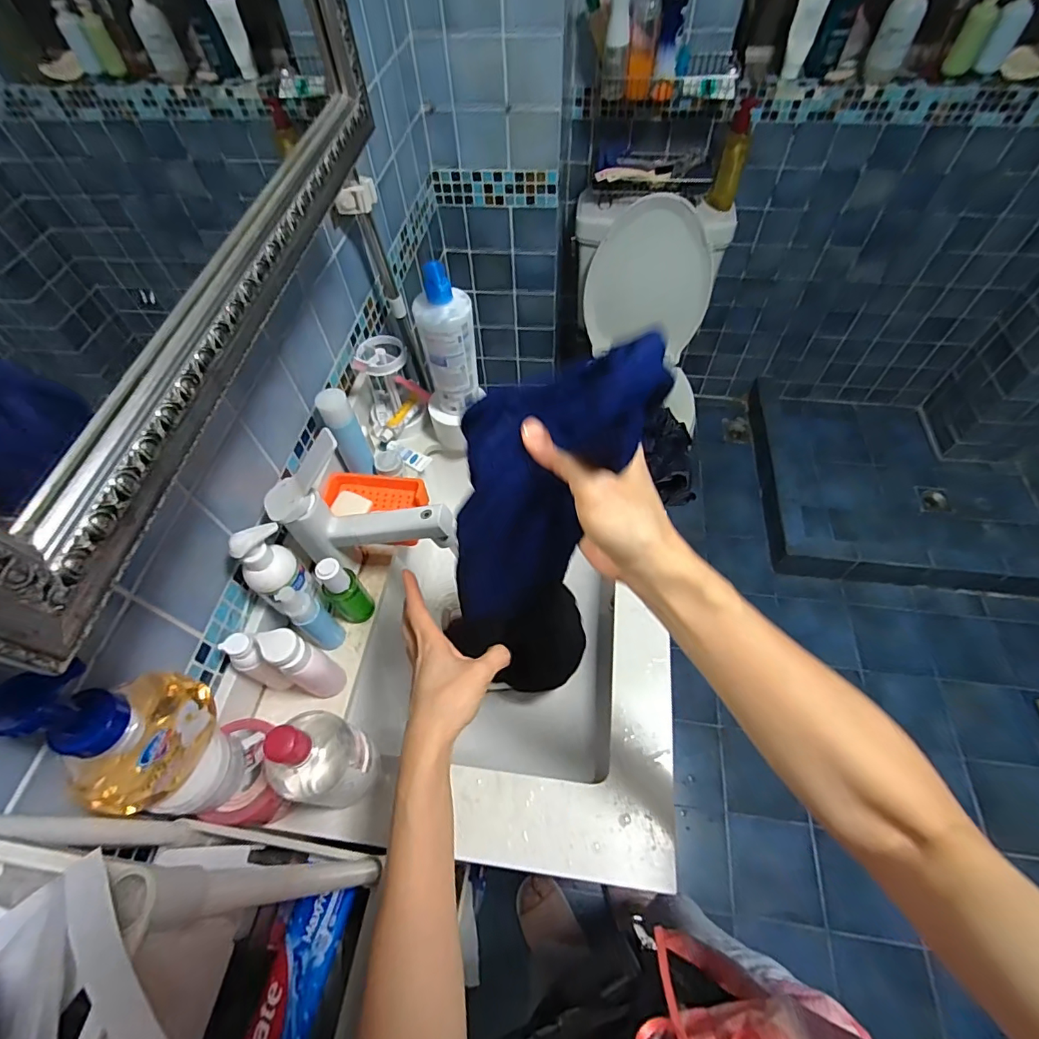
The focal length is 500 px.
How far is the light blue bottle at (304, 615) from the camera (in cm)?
54.9
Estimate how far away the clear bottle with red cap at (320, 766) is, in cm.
44.3
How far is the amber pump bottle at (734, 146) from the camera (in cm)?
125.3
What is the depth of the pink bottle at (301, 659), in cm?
51.7
